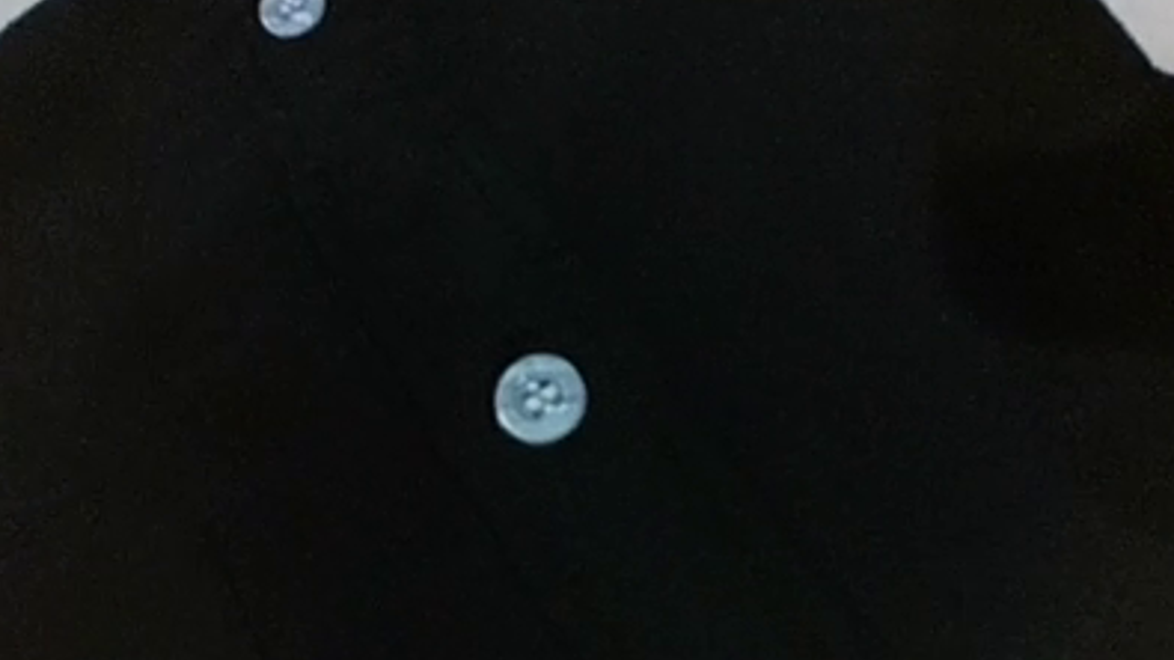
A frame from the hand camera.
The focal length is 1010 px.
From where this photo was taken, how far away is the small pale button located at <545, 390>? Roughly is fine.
13 cm.
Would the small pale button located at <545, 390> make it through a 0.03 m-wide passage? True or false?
True.
